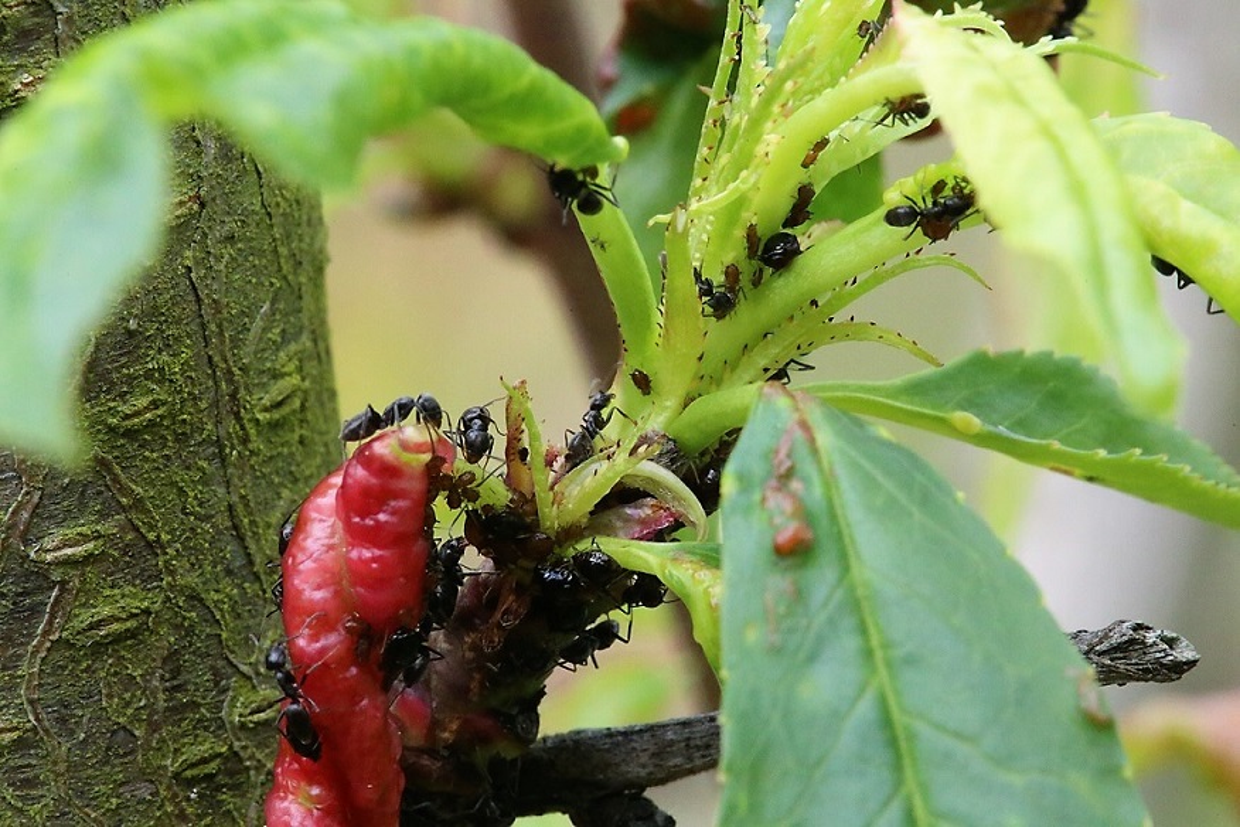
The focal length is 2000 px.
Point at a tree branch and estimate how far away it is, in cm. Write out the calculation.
Position in the image: (698, 739)
Edges: (517, 790), (1191, 643)
Size in pixels = √((1191 - 517)² + (790 - 643)²) = 690 px
Actual size ≈ 3.3 cm
Depth = focal length · actual size / size in pixels = 2000 · 3.3 / 690 = 9.6 cm
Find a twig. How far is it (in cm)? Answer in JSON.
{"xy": [1135, 653], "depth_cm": 9.0}
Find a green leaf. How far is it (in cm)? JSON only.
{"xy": [681, 579], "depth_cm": 8.6}
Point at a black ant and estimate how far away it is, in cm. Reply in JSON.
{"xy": [295, 707], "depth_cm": 9.2}
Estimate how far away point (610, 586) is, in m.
0.095
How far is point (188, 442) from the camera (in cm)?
9.8
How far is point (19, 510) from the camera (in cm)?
9.3
